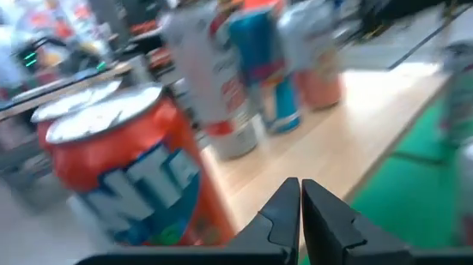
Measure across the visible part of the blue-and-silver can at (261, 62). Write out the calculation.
Actual span ≈ 13.1 cm
Endpoints: (249, 11), (279, 132)
Span in the image = √((279 − 249)² + (132 − 11)²) = 125 px
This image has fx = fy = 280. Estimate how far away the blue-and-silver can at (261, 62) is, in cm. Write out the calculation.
Distance = focal length × actual span ÷ span in the image = 280 × 13.1 ÷ 125 = 29.3 cm
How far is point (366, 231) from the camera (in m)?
0.064
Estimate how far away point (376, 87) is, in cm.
36.8
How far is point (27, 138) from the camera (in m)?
2.276
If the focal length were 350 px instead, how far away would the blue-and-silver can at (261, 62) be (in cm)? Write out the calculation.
Distance = focal length × actual span ÷ span in the image = 350 × 13.1 ÷ 125 = 36.7 cm
